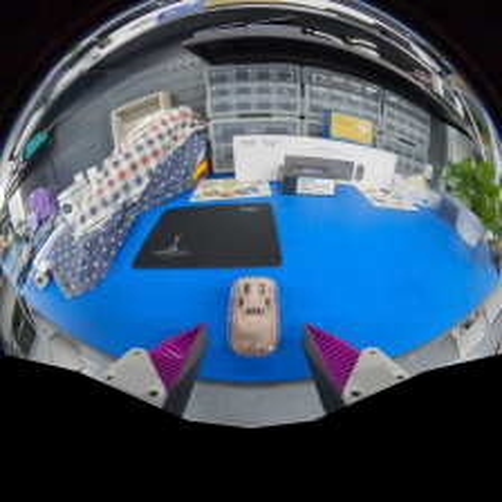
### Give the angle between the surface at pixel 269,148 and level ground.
88°

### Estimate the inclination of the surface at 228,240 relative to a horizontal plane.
0°

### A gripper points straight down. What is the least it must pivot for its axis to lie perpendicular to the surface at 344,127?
90°

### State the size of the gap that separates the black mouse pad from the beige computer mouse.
4.6 cm

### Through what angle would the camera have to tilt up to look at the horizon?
40°

